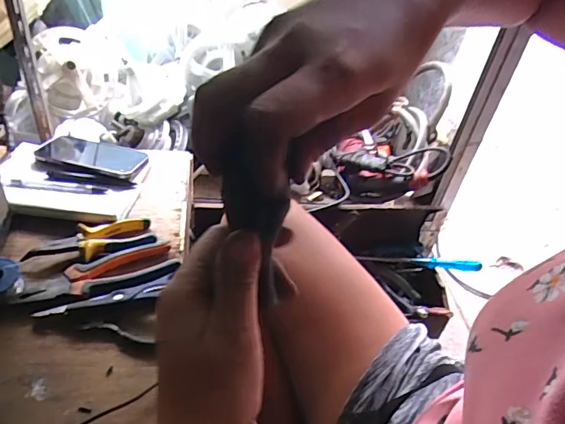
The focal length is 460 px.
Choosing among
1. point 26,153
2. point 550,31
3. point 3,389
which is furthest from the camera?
point 26,153

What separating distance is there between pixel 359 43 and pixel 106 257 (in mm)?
459

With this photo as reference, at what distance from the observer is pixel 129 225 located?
2.004 feet

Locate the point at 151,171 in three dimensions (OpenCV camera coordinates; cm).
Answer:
(-20.3, -6.3, 70.2)

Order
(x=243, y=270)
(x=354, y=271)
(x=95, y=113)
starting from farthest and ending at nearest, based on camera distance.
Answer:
(x=95, y=113) > (x=354, y=271) > (x=243, y=270)

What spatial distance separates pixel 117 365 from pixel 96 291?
0.306 feet

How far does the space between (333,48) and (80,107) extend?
0.82 m

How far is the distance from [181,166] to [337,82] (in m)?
0.59

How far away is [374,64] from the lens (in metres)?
0.21

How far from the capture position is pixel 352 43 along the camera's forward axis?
0.20 m

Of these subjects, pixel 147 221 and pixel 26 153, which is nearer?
pixel 147 221

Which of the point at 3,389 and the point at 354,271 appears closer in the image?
the point at 3,389

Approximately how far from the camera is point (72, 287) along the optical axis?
522mm

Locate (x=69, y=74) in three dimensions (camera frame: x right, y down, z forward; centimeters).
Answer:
(-38.4, -24.9, 81.8)

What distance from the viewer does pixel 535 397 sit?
22.3 cm

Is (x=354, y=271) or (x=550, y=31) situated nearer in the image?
(x=550, y=31)

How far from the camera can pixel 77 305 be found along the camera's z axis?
50.6 centimetres

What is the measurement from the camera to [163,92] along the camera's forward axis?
0.91 m

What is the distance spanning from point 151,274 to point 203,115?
402 millimetres

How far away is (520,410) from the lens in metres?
0.23

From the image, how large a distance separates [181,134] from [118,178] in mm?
245

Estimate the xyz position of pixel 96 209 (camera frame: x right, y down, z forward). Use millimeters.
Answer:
(-275, -3, 672)

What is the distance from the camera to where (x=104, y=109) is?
0.91 m
